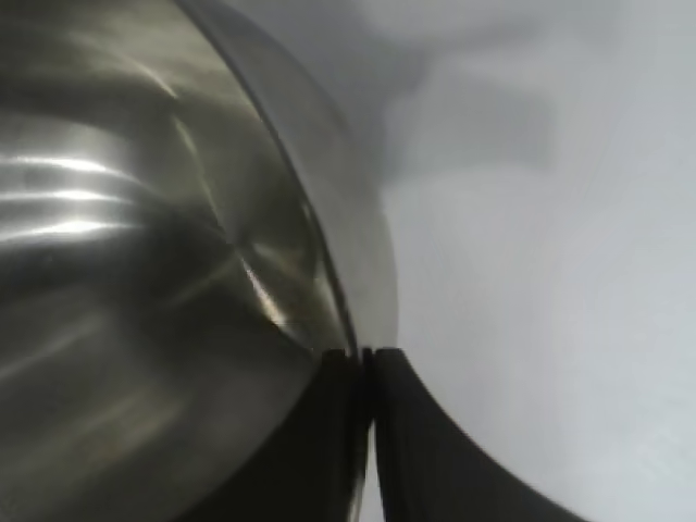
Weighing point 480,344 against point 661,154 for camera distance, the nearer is point 661,154.
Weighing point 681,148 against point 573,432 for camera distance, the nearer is point 681,148.
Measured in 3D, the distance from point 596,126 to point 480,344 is 10 cm.
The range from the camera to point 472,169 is 22 cm.
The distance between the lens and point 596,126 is 20 cm.
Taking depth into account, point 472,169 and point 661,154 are 7 cm apart.
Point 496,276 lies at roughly 23 cm from the camera.
